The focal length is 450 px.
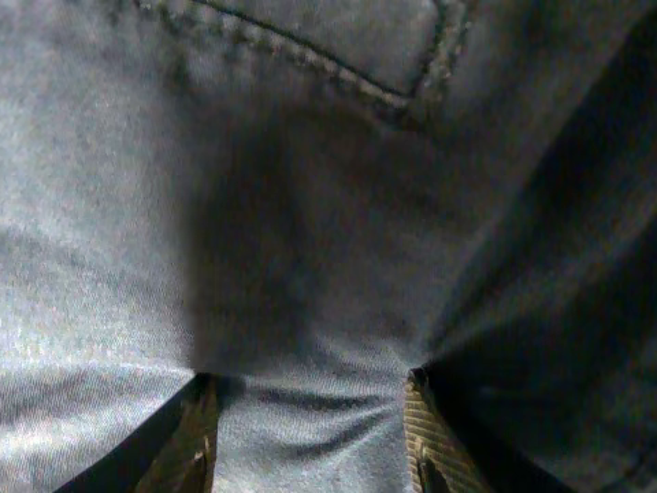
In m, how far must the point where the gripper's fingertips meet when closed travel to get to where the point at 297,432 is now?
0.006

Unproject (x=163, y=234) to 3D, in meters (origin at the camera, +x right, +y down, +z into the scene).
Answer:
(-0.029, -0.002, 0.077)

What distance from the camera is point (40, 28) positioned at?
66 millimetres

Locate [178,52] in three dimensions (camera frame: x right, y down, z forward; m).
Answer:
(-0.023, -0.030, 0.068)

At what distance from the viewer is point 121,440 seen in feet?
0.310

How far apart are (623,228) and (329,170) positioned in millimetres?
52

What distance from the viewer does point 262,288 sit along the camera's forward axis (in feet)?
0.263

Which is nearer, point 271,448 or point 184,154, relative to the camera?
point 184,154

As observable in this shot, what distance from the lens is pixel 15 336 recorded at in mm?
84

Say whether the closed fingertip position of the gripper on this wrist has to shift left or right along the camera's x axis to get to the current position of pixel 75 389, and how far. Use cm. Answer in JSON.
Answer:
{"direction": "left", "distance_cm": 4.8}

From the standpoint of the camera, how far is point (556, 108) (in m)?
0.071

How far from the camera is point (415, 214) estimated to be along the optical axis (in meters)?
0.075

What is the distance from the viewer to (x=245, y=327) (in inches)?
3.26

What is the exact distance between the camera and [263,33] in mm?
68

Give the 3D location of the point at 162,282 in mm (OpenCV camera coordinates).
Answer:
(-30, 7, 80)

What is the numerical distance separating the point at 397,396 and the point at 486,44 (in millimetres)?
68

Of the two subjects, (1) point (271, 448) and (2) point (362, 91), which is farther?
(1) point (271, 448)

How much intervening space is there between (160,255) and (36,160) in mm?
26

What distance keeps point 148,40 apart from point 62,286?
47 mm

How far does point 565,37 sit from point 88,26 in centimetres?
7.3

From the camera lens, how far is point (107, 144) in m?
0.072

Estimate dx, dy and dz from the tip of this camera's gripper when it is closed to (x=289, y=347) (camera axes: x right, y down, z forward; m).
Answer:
(-0.003, -0.015, -0.011)

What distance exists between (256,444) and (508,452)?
0.180 feet
